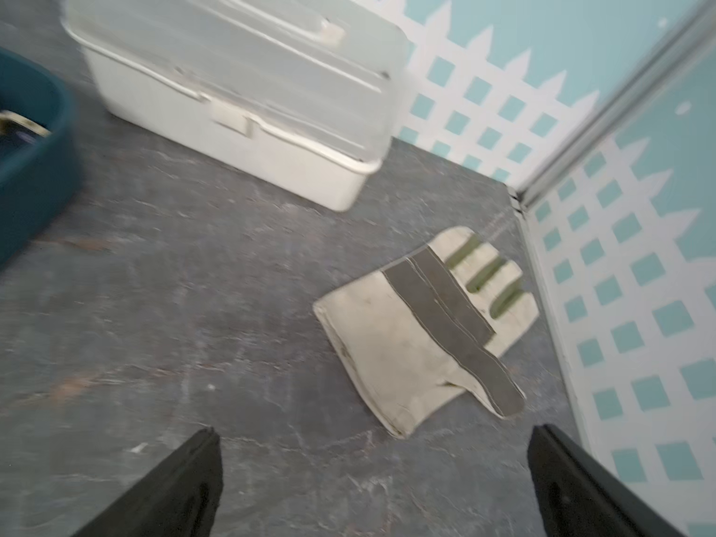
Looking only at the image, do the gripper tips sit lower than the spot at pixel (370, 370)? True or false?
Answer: True
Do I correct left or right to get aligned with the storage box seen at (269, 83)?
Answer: Left
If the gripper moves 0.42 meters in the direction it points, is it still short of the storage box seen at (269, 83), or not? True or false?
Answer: False
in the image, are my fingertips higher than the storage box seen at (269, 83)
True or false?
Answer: False
